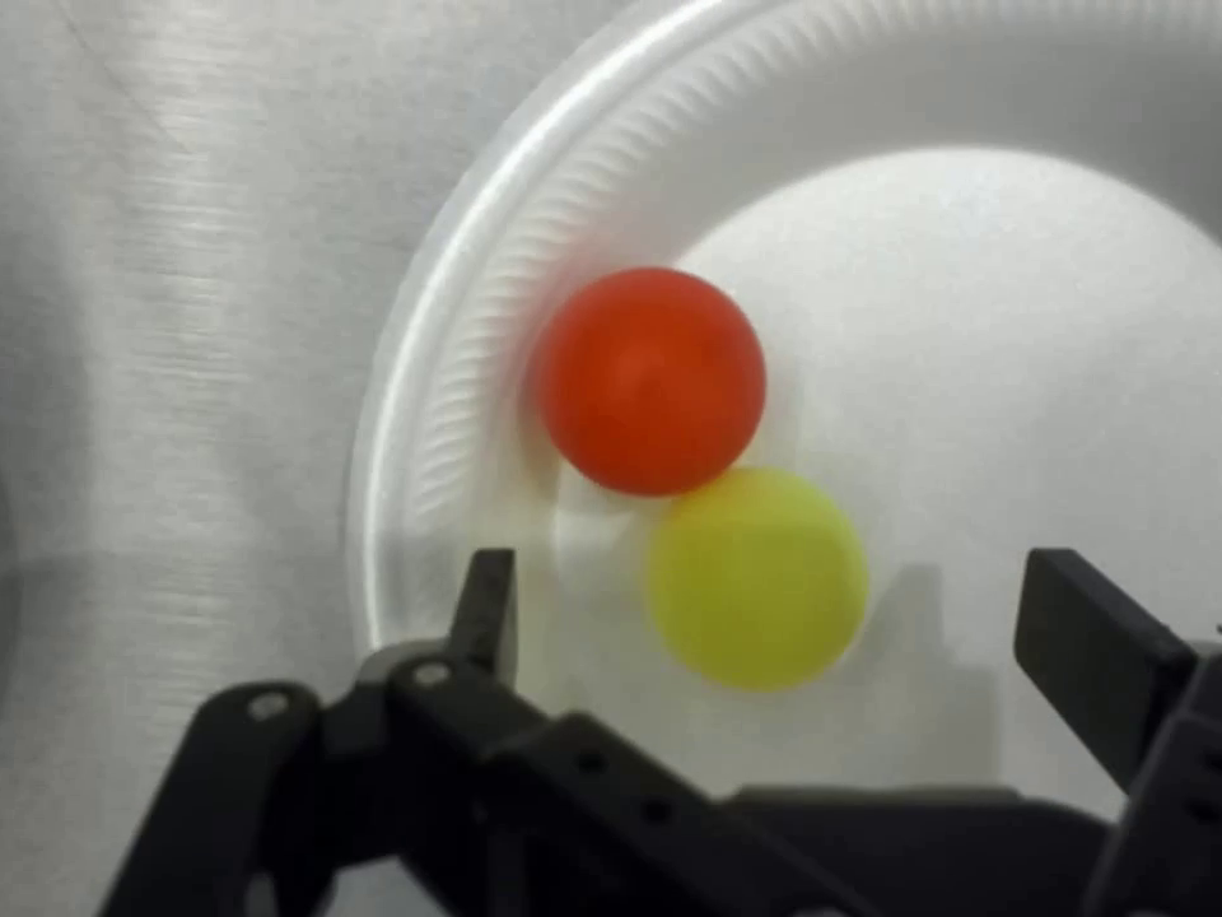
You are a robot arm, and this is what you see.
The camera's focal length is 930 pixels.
[request] How much is the width of the yellow ball located at (x=758, y=578)? [centimetres]
[reply] Somewhere near 4.1 centimeters.
[request] What is the distance between the camera and the orange ball located at (x=651, y=380)? [centimetres]
[reply] 15.2 centimeters, roughly.
